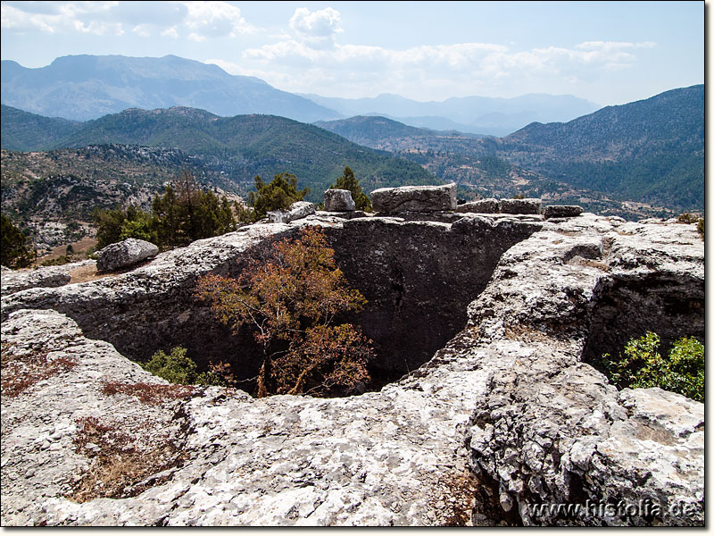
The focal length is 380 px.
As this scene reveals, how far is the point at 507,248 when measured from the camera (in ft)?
40.2

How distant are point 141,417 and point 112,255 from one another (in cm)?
878

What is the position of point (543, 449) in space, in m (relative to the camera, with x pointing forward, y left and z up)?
(3.53, -1.72, -1.67)

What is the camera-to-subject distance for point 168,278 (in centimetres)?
1124

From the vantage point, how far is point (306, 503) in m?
3.87

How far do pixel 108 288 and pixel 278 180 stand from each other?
15982 mm

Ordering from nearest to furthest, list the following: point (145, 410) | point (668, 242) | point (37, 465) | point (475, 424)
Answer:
point (475, 424)
point (37, 465)
point (145, 410)
point (668, 242)

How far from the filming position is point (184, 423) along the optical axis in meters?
6.02

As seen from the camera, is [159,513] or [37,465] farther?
[37,465]

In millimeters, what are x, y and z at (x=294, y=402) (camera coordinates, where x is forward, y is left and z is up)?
(6199, 1015, -2166)

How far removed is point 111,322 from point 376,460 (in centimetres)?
910

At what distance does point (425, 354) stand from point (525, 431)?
1071 centimetres

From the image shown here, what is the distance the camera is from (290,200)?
76.3 ft

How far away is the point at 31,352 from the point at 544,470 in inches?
384

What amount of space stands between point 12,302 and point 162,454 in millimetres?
7215

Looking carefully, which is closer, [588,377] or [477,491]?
[477,491]

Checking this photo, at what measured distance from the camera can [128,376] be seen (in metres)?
7.67

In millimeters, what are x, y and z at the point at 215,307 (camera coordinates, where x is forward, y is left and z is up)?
(11109, 4088, -1148)

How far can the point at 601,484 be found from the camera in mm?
2982

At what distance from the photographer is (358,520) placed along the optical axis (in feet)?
12.0

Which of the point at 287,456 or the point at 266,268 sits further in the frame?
the point at 266,268

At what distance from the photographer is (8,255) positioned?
21.3m

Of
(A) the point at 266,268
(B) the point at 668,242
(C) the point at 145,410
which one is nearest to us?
(C) the point at 145,410
